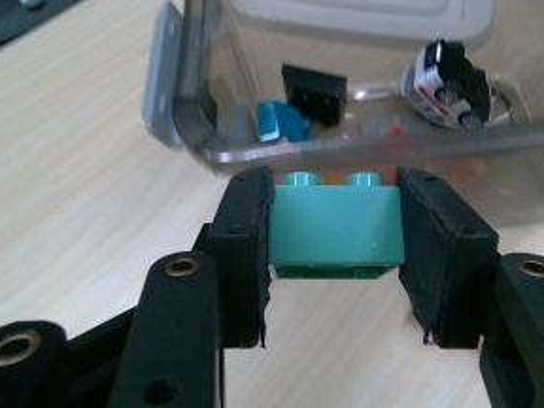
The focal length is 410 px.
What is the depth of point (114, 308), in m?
0.254
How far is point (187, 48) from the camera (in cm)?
17.8
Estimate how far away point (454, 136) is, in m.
0.142
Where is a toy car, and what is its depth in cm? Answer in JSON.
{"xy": [444, 85], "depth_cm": 25.5}
